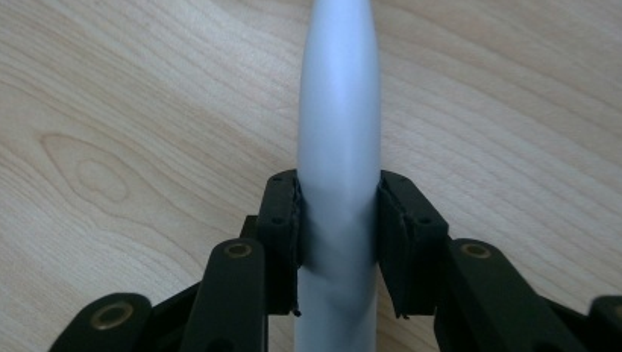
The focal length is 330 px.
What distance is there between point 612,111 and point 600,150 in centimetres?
1.4

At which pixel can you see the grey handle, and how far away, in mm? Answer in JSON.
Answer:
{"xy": [339, 108], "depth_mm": 87}

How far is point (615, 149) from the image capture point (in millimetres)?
116

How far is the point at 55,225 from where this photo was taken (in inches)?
5.24

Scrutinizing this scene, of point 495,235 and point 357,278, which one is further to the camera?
point 495,235

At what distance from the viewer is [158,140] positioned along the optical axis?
5.10 inches

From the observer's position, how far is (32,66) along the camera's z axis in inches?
5.28

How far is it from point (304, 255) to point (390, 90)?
0.069 metres

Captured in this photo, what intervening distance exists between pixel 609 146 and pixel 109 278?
0.193 metres

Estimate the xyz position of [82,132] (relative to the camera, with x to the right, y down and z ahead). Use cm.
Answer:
(-9.3, -1.8, 13.2)

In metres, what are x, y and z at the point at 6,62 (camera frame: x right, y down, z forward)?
(-0.126, -0.047, 0.135)

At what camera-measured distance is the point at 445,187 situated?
12.1 cm

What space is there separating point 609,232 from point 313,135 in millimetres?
112

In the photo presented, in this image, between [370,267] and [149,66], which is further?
[149,66]

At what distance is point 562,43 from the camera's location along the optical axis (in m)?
0.117

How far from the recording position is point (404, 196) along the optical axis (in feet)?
0.276

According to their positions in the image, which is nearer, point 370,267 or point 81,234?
point 370,267

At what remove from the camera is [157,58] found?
130 millimetres
